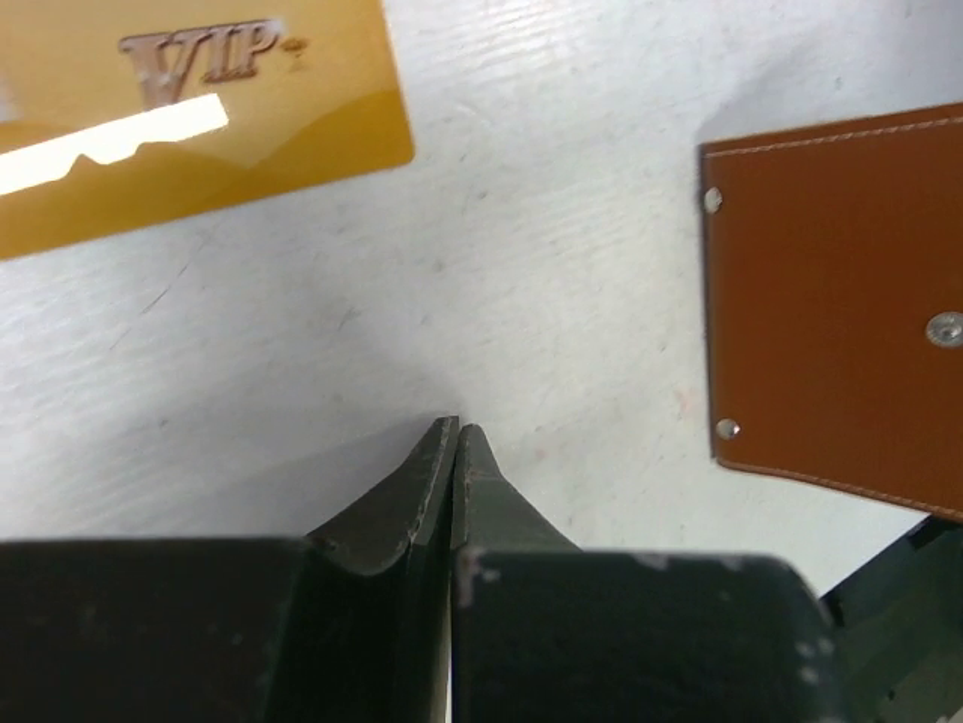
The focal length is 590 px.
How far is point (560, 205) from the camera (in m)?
0.15
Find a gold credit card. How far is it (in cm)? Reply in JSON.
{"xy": [148, 113], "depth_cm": 11.0}
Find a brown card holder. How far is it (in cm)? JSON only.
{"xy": [834, 222], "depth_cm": 14.9}
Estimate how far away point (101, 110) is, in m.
0.11
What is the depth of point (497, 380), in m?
0.16
